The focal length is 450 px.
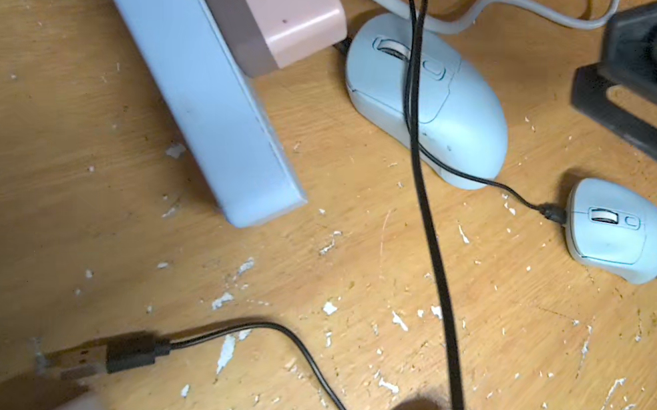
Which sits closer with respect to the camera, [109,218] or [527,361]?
[109,218]

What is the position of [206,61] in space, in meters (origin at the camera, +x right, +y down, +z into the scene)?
(-0.039, -0.047, 0.177)

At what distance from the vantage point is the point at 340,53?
0.250 m

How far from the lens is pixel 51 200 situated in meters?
0.198

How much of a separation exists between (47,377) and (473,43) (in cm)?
26.5

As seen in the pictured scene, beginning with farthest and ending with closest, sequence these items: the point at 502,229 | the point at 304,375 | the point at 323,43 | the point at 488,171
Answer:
1. the point at 502,229
2. the point at 488,171
3. the point at 304,375
4. the point at 323,43

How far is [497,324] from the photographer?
0.252 metres

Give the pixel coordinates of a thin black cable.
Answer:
(428, 219)

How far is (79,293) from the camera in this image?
19.5 centimetres

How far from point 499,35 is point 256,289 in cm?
22.4

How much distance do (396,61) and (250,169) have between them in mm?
99

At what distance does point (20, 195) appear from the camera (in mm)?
196

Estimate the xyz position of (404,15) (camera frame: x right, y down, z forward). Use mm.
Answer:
(40, -90, 228)

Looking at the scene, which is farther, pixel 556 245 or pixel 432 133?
pixel 556 245

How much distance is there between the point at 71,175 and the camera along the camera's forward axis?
20.2 centimetres

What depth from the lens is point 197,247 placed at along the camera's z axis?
21.0cm

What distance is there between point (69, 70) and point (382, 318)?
0.529 ft

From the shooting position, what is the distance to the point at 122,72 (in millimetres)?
214
